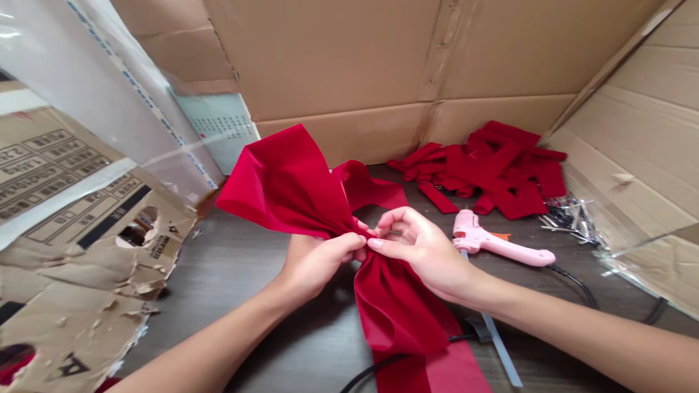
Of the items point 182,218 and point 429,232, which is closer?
point 429,232

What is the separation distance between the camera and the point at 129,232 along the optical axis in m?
0.343

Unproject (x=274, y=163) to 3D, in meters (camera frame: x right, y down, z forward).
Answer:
(-0.068, -0.040, 0.195)

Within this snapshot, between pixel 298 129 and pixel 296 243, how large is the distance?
0.142 m

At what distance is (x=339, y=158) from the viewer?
527 millimetres

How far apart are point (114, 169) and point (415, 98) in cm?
51.3

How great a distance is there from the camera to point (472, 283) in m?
0.192

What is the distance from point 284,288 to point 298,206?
9.9 centimetres

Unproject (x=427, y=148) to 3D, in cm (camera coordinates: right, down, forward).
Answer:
(16.9, -14.0, 51.6)

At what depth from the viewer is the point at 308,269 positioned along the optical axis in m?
0.187

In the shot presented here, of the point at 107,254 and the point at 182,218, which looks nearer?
the point at 107,254

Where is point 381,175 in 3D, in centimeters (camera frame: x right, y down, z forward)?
(7.3, -6.6, 54.0)

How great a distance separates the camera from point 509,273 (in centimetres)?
30.0

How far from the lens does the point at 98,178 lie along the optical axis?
244mm

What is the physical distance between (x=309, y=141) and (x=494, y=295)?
0.750ft

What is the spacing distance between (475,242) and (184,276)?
40.6 centimetres

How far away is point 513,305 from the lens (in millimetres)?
192

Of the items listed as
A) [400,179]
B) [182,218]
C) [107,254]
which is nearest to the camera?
[107,254]

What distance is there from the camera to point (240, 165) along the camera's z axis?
0.545 feet

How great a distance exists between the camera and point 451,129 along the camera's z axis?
526mm

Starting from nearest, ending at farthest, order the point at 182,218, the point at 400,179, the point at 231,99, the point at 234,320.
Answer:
the point at 234,320, the point at 182,218, the point at 231,99, the point at 400,179

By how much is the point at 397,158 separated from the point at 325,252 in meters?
0.440
